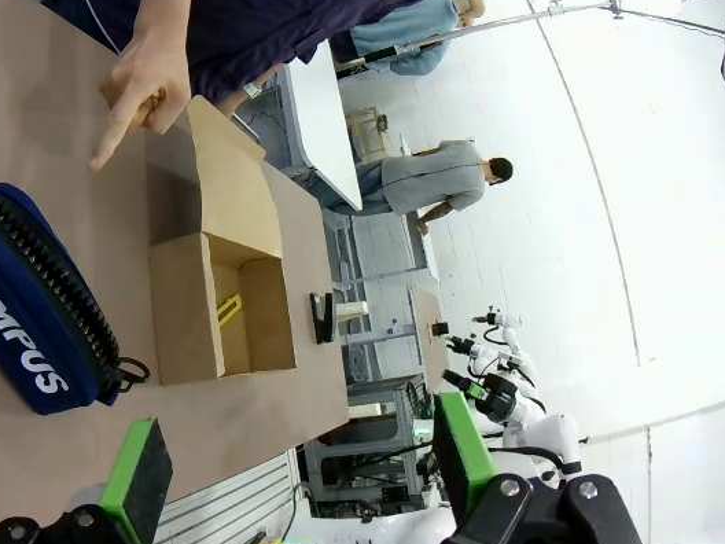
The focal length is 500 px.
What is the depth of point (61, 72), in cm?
51.7
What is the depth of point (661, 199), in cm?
341.9
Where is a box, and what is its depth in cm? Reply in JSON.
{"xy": [214, 234], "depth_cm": 62.4}
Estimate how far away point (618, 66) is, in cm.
359.3
